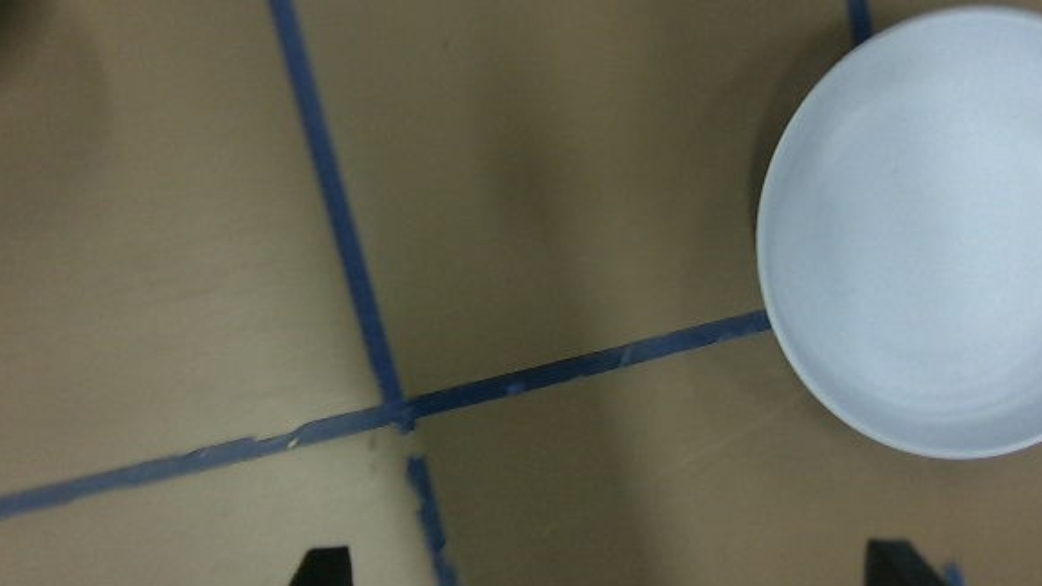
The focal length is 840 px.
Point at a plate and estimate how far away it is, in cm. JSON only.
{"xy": [934, 233], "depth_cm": 39.0}
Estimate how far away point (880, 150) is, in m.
0.382
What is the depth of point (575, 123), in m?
0.369
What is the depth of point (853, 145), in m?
0.379
